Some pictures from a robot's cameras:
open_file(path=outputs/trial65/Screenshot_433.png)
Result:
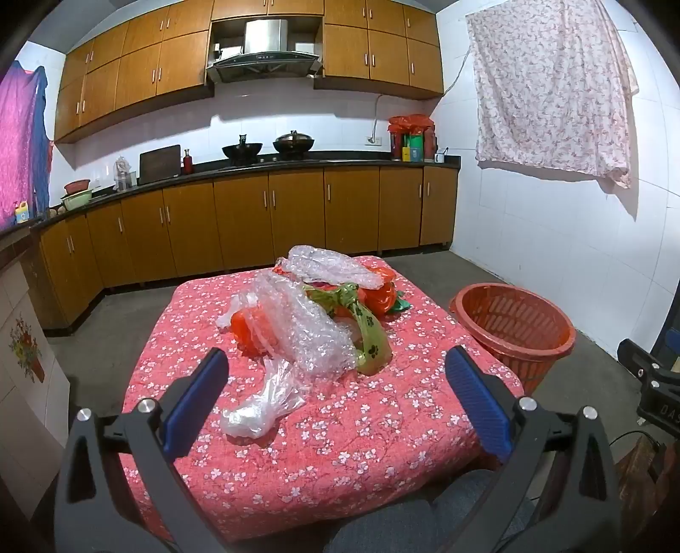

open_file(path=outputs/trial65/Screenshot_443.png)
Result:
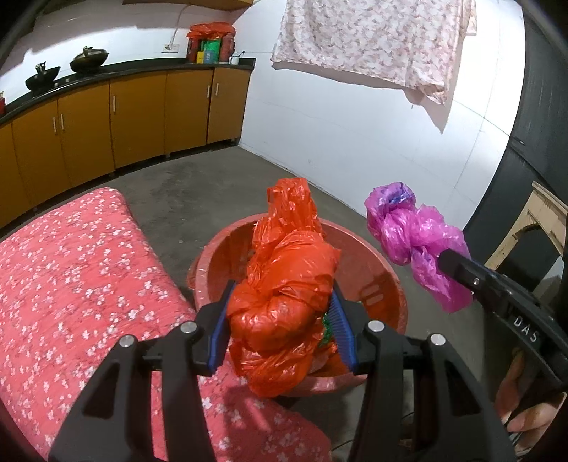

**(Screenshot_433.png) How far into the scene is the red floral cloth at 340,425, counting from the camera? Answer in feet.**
0.8 ft

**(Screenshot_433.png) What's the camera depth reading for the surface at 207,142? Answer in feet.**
5.8 ft

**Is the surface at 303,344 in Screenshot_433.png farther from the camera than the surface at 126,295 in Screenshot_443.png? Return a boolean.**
True

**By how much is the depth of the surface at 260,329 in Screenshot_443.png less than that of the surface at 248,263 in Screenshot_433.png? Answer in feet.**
5.6 ft

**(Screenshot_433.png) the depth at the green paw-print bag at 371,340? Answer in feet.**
1.1 ft

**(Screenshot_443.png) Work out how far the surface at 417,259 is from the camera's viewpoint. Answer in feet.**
0.5 ft

